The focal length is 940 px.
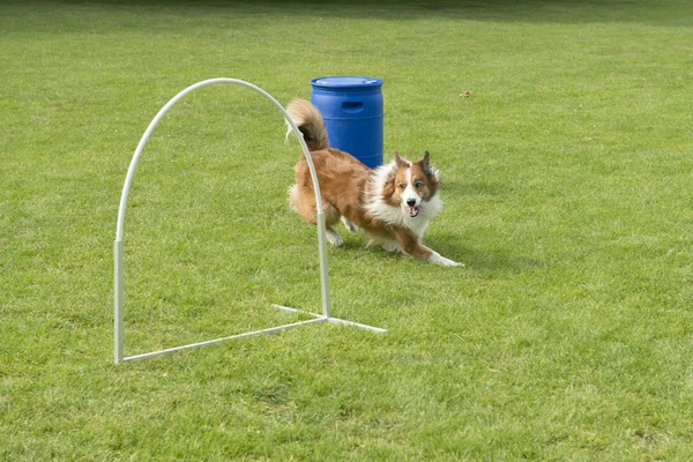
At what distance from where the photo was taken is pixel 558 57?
18.3 meters

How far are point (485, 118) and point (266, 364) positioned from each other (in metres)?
8.12

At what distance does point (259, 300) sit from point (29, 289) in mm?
1455

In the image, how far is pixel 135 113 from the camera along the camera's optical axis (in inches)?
484

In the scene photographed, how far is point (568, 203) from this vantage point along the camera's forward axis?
809cm

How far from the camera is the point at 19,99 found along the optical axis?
12961 mm

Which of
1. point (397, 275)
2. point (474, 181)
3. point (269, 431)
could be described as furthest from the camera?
point (474, 181)

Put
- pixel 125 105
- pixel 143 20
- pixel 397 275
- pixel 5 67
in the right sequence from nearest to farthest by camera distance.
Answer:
pixel 397 275 < pixel 125 105 < pixel 5 67 < pixel 143 20

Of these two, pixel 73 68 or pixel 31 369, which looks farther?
pixel 73 68

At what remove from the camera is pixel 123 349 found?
477 centimetres

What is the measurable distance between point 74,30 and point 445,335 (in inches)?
705

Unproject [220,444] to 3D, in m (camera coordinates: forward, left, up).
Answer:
(3.96, 0.53, -0.90)

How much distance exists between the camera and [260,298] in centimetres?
586

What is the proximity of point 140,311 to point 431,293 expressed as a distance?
5.92ft

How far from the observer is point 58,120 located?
38.4 feet

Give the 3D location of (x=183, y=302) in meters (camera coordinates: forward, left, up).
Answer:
(5.74, 1.00, -0.43)

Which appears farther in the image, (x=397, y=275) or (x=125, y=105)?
(x=125, y=105)

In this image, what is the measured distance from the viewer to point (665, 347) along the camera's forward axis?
501 cm

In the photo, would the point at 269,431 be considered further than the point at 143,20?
No

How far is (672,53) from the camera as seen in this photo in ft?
62.2

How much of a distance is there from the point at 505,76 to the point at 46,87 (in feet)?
24.3

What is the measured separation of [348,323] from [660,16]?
25142 mm

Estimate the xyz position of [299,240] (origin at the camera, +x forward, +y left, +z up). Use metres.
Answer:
(7.16, 0.36, -0.07)
